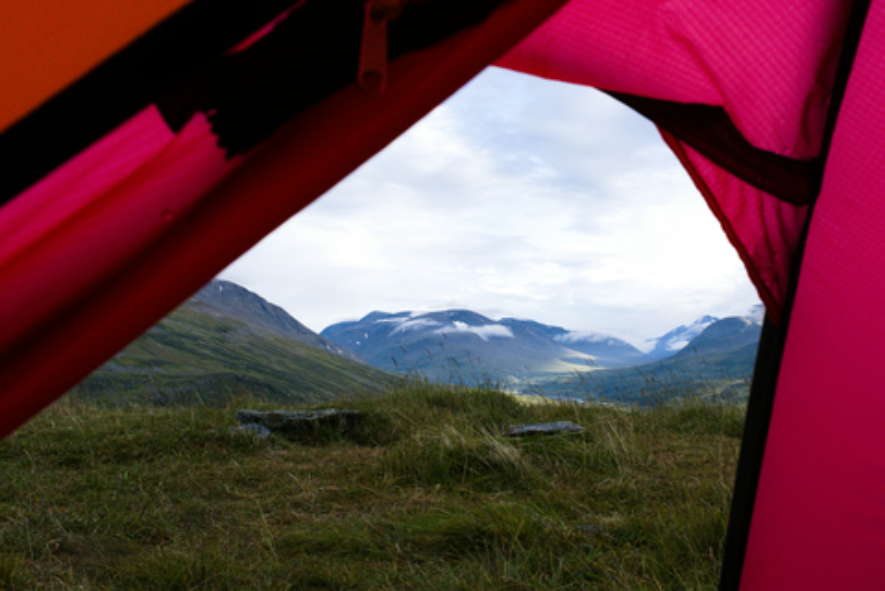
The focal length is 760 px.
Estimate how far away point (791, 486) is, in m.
3.903
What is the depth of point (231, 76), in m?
3.615
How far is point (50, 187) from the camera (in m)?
3.615
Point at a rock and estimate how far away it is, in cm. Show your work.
Location: (302, 420)
Endpoints: (237, 420), (359, 420)
Size in the image = 359 - 237 = 122 px
Actual size ≈ 80.0 cm
Depth = focal length · actual size / size in the image = 760 · 80.0 / 122 = 498.4 cm
